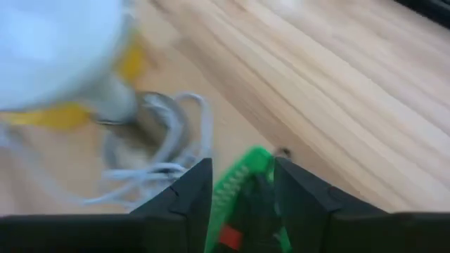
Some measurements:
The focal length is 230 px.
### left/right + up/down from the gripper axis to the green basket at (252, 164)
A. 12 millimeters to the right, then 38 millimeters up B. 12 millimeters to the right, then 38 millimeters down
B

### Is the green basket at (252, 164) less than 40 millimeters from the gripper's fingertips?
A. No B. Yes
A

